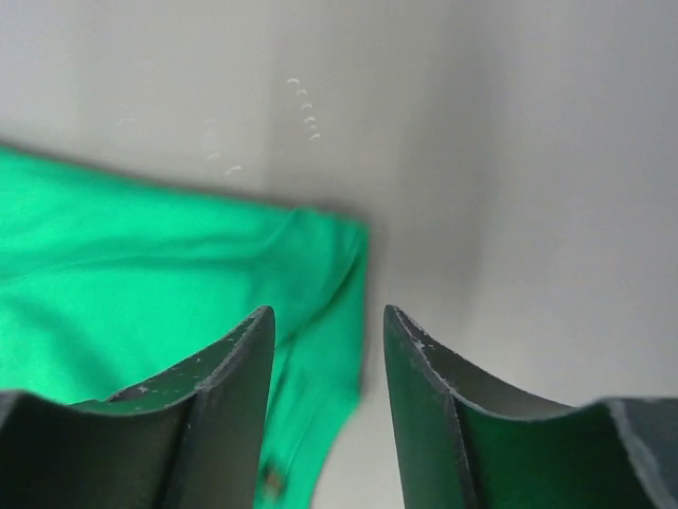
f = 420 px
What is the Euclidean distance between the spot at 463,160 and the spot at 635,267? Use meters. Roughly is fine.
Answer: around 0.08 m
How far away does the spot at 453,277 sit from the point where this was shot? Use meters. Roughly is fine.
Answer: around 0.19 m
How distant is the spot at 638,265 from the spot at 466,288? Use meters. Roughly is fine.
Answer: around 0.07 m
